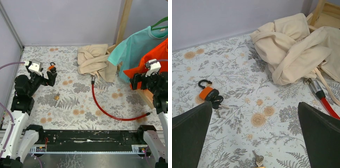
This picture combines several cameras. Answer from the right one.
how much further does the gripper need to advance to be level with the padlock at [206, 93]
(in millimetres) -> 183
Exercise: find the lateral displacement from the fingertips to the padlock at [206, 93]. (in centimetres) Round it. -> left 15
